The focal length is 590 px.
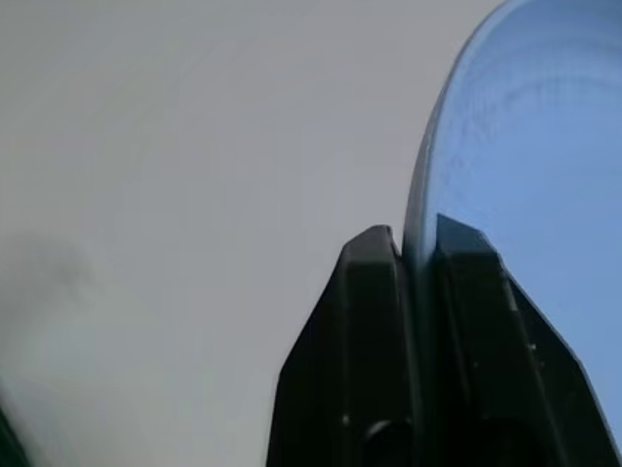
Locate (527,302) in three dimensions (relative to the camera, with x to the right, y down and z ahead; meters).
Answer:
(0.027, 0.009, 0.072)

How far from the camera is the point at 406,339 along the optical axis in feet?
0.220

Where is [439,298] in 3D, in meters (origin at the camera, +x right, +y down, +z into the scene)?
(0.017, 0.008, 0.075)

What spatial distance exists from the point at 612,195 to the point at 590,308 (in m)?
0.034

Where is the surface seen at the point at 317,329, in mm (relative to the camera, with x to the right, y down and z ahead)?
(1, 11, 71)

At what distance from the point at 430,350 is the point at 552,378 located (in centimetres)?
1.6

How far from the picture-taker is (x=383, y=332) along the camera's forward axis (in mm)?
67

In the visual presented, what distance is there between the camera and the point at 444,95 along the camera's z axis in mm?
107

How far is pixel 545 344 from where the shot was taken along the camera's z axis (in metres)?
0.068

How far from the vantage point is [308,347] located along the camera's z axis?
69 millimetres

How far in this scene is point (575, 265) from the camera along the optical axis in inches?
5.41

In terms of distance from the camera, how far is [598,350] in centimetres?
13.2

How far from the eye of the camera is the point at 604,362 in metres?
0.132

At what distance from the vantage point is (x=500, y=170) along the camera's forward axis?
134mm

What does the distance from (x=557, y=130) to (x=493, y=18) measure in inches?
1.45

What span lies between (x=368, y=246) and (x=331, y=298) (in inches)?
0.45
